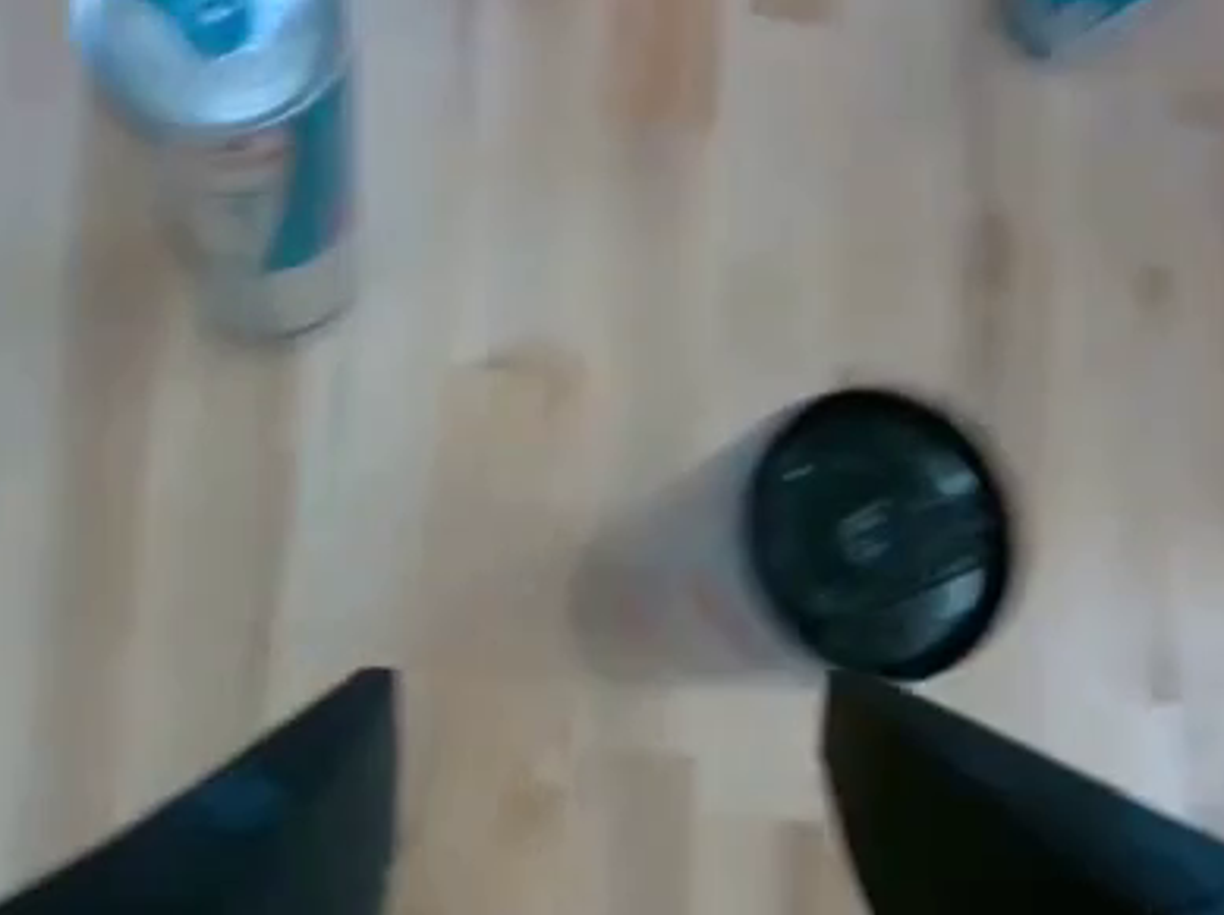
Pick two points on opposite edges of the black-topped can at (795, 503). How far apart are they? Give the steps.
True size ≈ 4.7 cm
Edges: (794, 670), (797, 405)
Size in the image = √((797 − 794)² + (670 − 405)²) = 265 px
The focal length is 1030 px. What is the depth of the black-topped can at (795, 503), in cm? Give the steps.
Depth = focal length × true size ÷ size in the image = 1030 × 4.7 ÷ 265 = 18.3 cm
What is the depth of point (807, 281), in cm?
35.7
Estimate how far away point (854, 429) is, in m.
0.19
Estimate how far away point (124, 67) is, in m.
0.19
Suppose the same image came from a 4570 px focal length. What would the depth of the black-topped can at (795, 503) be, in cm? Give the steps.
Depth = focal length × true size ÷ size in the image = 4570 × 4.7 ÷ 265 = 81.1 cm
